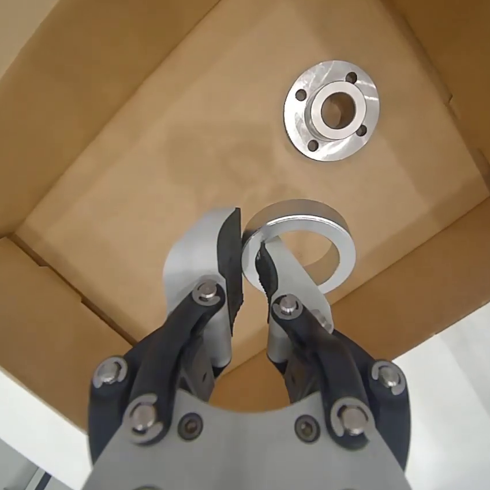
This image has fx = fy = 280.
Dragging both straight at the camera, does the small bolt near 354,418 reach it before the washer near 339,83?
Yes.

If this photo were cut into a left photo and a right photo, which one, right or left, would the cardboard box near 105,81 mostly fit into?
Left.

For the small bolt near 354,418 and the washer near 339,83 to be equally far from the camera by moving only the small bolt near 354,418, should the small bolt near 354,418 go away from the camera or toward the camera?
Away from the camera.

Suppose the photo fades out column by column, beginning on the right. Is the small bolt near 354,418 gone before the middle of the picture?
Yes.

